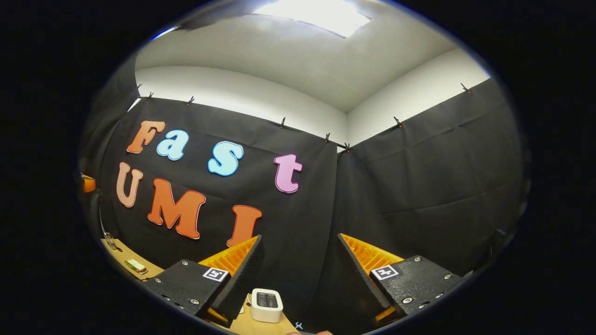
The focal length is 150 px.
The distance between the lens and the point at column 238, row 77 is 1.61m.
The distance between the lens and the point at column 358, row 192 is 0.84m.
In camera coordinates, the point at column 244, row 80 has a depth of 1.64m.
